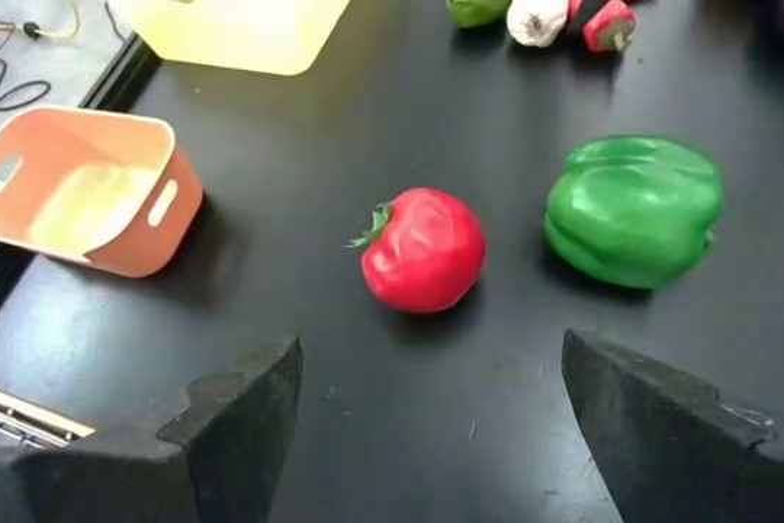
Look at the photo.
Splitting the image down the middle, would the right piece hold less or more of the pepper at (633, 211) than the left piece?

More

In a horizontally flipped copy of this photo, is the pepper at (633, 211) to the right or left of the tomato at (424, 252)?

Left

